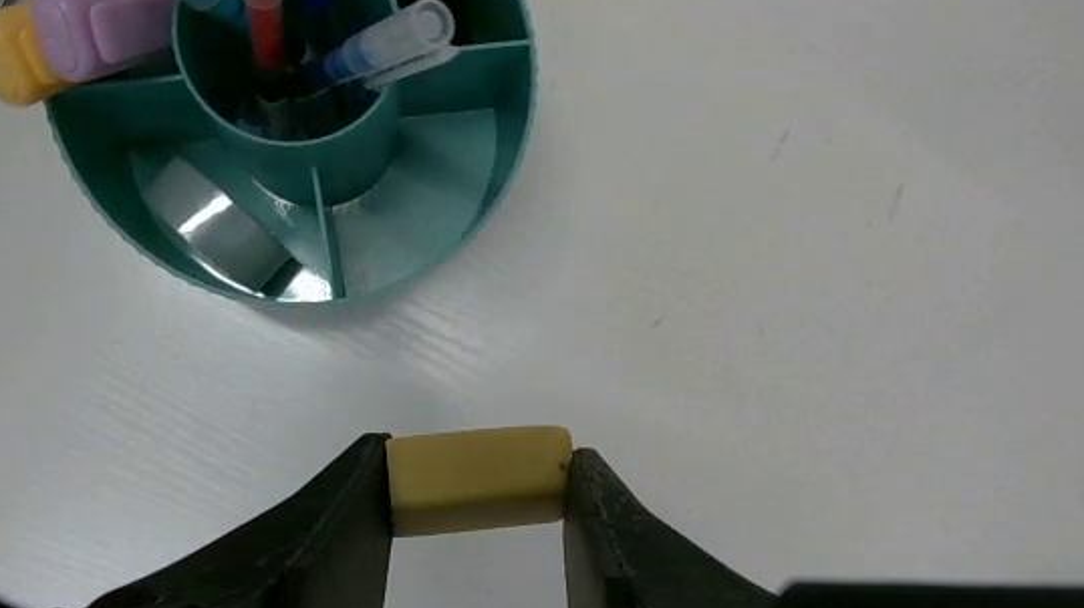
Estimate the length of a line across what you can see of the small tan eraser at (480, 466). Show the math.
Real span ≈ 1.7 cm
Endpoints: (477, 431), (486, 528)
Apparent span = sqrt((486 - 477)^2 + (528 - 431)^2) = 97 px
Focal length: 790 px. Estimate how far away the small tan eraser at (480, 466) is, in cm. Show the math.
Distance = focal length * real span / apparent span = 790 * 1.7 / 97 = 13.8 cm
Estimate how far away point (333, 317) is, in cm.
33.6
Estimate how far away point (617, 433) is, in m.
0.357
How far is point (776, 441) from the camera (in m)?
0.369
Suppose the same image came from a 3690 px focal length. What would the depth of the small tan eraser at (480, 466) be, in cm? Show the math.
Distance = focal length * real span / apparent span = 3690 * 1.7 / 97 = 64.7 cm
